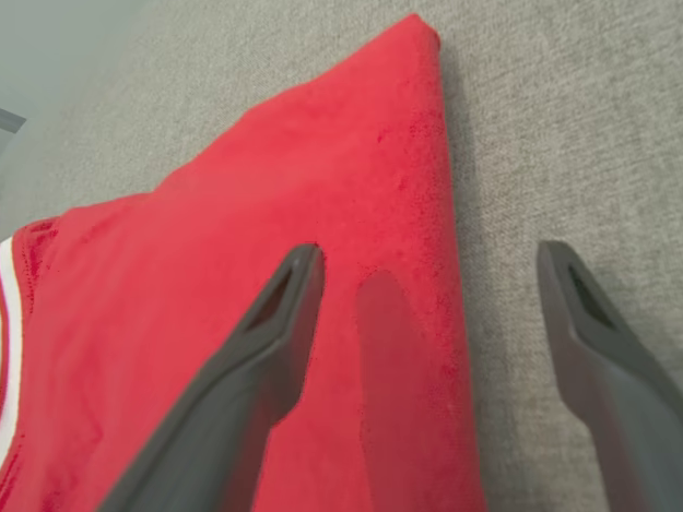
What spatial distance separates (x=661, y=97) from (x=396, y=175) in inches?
2.38

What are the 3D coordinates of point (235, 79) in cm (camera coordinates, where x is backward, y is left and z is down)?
(-23.2, 4.5, -7.6)

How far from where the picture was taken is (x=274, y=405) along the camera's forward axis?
0.082 metres

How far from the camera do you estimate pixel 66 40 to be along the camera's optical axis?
2.818ft

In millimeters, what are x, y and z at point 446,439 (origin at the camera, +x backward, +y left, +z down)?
(-113, -22, 38)

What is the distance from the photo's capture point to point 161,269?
0.176 m

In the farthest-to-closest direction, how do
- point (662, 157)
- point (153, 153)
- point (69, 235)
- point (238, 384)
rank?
1. point (153, 153)
2. point (69, 235)
3. point (662, 157)
4. point (238, 384)

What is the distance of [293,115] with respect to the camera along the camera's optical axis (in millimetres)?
158

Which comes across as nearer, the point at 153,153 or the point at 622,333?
the point at 622,333

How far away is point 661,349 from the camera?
9.3 cm

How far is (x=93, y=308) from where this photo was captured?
19.7cm

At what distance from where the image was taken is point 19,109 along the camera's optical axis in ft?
3.397

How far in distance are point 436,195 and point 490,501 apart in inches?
2.66

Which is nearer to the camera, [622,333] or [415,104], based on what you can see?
[622,333]

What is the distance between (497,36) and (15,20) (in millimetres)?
911

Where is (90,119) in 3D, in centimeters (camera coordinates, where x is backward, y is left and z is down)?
(-36.3, 16.1, -8.9)

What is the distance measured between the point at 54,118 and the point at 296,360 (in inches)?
16.91

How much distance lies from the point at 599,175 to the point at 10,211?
17.89 inches

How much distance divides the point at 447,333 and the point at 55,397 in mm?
148

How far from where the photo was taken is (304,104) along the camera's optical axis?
0.511ft

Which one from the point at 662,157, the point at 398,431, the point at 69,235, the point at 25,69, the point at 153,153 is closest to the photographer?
the point at 662,157

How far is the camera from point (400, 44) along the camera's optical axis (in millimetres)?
140

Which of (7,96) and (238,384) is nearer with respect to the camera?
(238,384)
